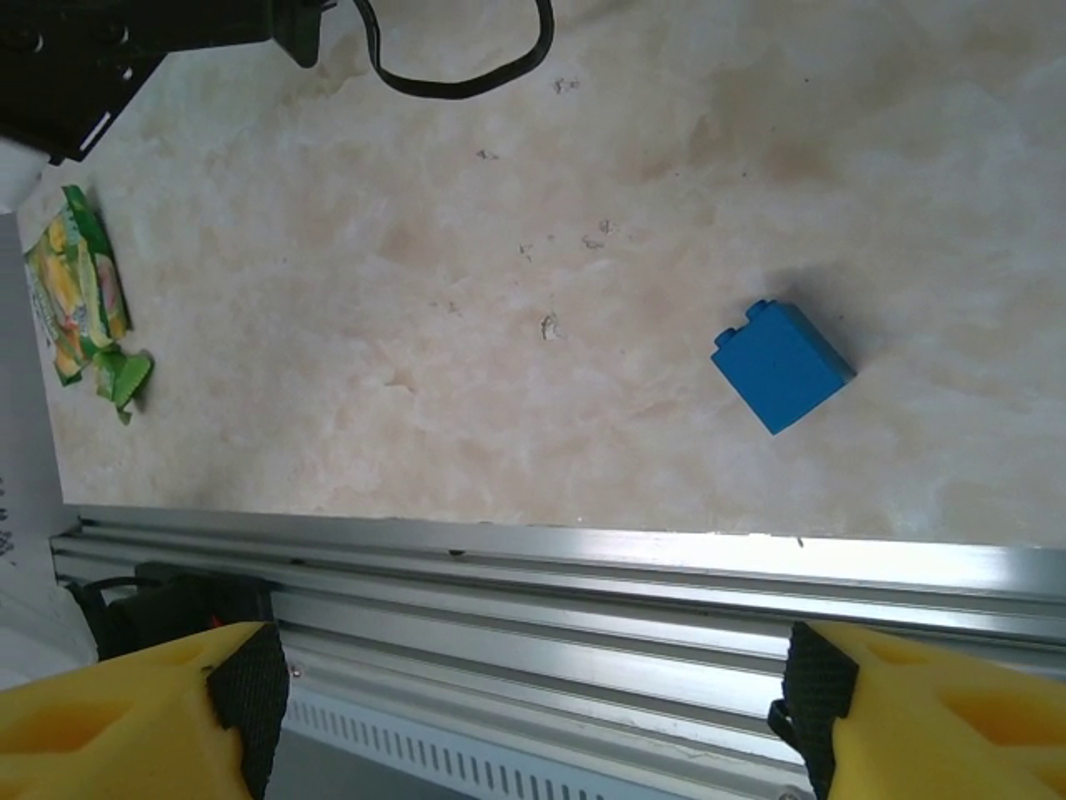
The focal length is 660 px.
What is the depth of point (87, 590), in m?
0.475
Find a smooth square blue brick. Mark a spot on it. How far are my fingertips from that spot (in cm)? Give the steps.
Where the fingertips would meet: at (537, 654), depth ≈ 9.3 cm
Smooth square blue brick: at (778, 362), depth ≈ 23.8 cm
Forward = object depth - fingertip depth = 23.8 - 9.3 = 14.5 cm
Right of the fingertips ≈ 8.9 cm
Down from the fingertips ≈ -5.2 cm
Straight-line distance = sqrt(forward^2 + right^2 + down^2) = sqrt(14.5^2 + 8.9^2 + (-5.2)^2) = 17.8 cm
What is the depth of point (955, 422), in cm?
23.7
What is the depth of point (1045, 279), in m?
0.217
